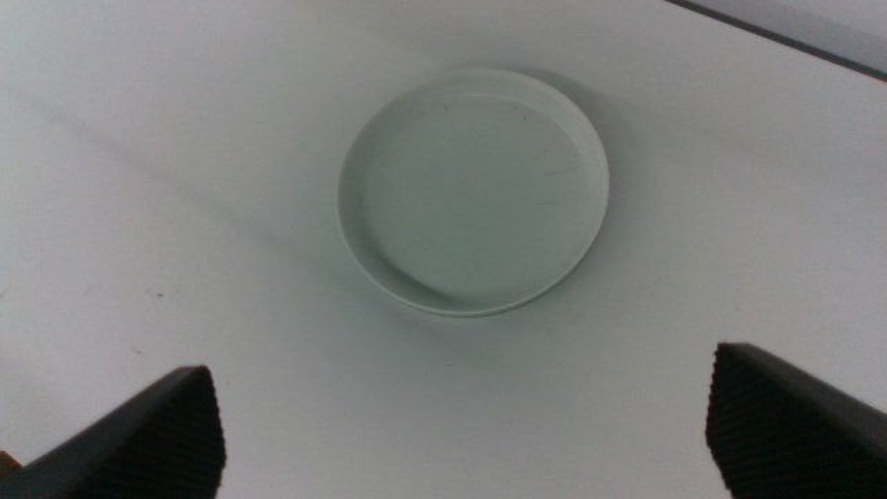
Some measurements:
> find the forward offset of the cream-white bowl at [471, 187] from the fingertips along the approach axis
Measure in meters. Round it. Number only.
0.33
